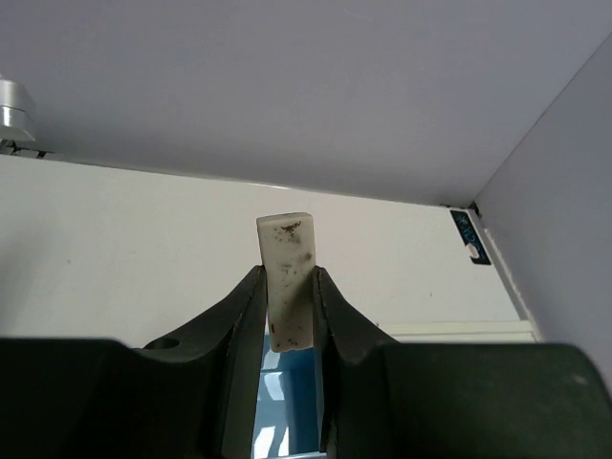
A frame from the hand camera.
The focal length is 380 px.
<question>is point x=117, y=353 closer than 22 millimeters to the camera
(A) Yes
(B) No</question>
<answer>(B) No</answer>
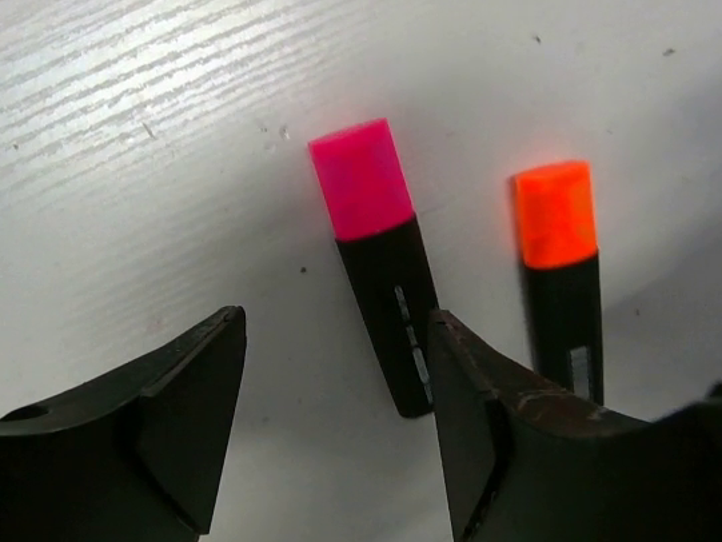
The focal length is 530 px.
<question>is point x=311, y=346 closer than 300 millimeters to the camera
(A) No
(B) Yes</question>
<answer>(B) Yes</answer>
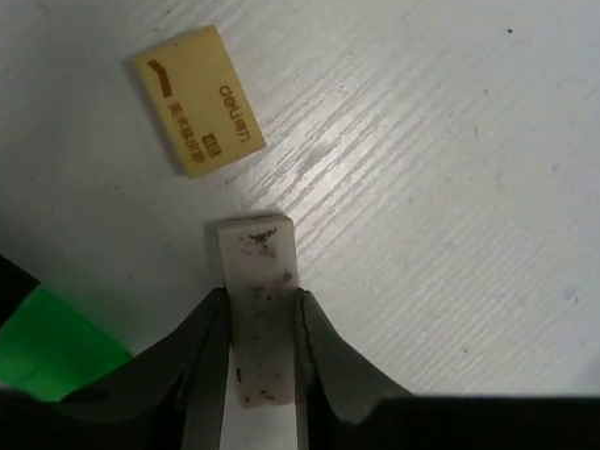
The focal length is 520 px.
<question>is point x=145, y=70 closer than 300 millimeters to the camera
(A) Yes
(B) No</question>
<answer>(A) Yes</answer>
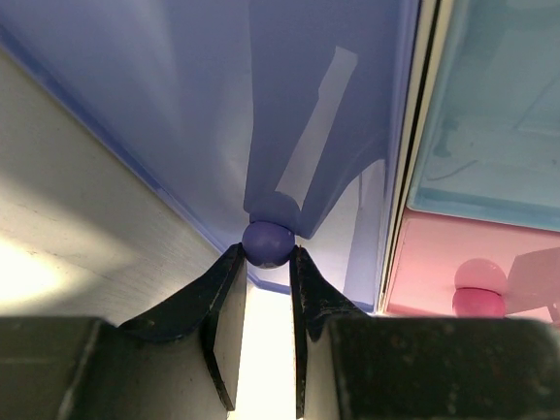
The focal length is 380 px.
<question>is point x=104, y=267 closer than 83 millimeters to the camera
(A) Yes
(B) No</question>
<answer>(B) No</answer>
